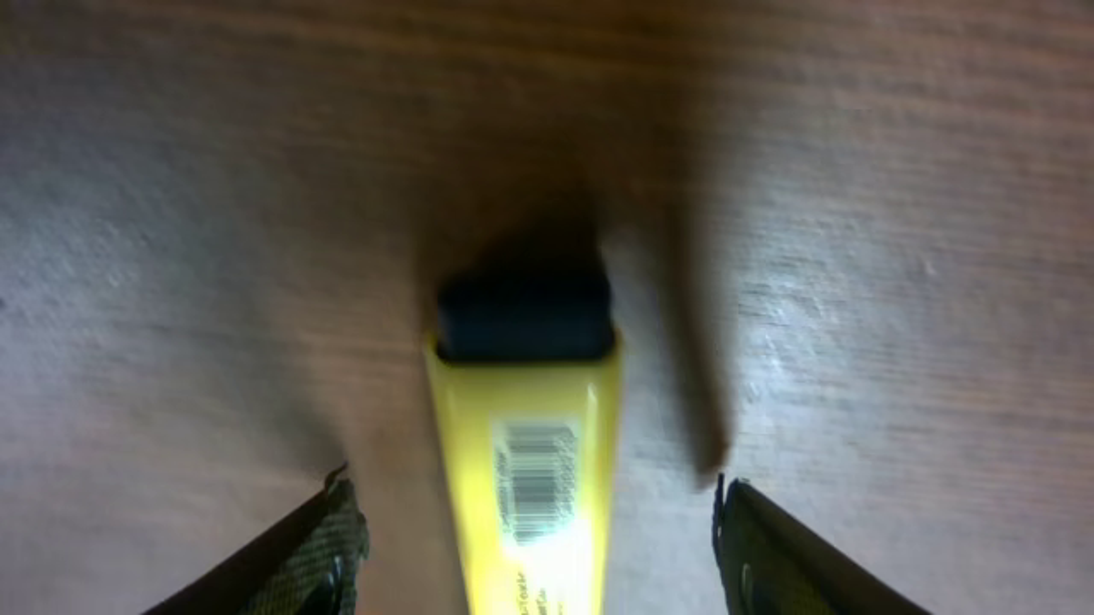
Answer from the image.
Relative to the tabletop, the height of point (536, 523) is 15 mm.
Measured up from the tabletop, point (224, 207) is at 0 mm.
